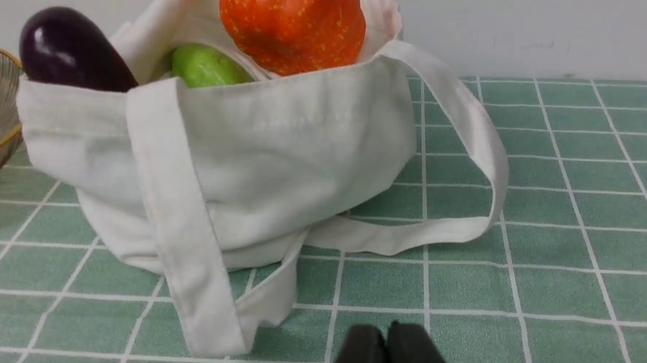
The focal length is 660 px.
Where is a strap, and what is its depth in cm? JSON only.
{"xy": [348, 235], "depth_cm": 38.5}
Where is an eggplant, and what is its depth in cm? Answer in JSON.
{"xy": [70, 57], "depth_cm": 31.3}
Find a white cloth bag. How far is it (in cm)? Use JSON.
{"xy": [219, 173], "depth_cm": 30.6}
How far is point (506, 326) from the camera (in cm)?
33.7
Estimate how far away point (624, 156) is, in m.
0.47
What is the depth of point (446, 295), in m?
0.35
